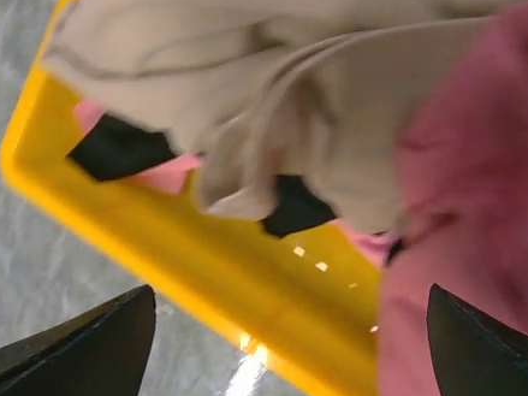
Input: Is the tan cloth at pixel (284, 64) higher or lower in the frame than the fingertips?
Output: higher
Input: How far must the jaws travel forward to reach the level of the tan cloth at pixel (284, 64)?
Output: 6.9 centimetres
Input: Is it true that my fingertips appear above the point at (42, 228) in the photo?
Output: no
